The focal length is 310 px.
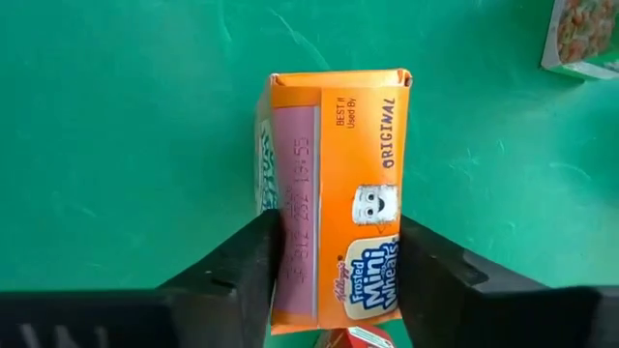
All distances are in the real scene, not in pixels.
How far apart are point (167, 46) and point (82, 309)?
7.55 inches

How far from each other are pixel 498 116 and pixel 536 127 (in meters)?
0.031

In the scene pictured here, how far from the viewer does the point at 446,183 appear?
219mm

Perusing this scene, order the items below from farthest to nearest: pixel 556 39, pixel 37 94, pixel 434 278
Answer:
pixel 556 39 > pixel 37 94 > pixel 434 278

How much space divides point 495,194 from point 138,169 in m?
0.240

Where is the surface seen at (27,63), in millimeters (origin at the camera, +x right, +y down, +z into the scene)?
(-163, -63, 182)

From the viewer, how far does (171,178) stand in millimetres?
196

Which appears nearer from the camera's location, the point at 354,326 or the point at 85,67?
the point at 354,326

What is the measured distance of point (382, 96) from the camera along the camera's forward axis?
8.1 cm

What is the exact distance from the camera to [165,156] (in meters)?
0.195

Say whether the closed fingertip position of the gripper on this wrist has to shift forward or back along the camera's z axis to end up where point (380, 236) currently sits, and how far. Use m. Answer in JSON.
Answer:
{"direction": "back", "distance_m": 0.023}

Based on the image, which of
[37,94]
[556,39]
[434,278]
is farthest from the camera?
[556,39]

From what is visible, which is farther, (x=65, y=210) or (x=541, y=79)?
(x=541, y=79)

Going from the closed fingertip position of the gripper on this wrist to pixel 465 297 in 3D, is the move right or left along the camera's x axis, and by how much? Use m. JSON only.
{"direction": "right", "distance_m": 0.020}

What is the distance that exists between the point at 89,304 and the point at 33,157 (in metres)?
0.206

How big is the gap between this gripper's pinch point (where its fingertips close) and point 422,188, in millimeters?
128

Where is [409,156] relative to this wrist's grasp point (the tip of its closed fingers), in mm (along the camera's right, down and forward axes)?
(58, -30, 106)

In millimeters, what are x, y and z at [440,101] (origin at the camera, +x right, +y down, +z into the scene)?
(90, -48, 215)

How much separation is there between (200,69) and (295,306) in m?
0.160

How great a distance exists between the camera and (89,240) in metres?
0.191

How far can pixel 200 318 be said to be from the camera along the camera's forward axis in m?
0.045

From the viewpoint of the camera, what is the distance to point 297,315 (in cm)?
8.9

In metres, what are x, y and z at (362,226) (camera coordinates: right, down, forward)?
(0.015, 0.015, 0.085)

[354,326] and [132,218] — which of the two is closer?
[354,326]

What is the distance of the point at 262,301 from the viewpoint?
0.263 ft

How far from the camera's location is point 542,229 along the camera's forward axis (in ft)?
0.755

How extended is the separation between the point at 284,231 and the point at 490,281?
5.1 cm
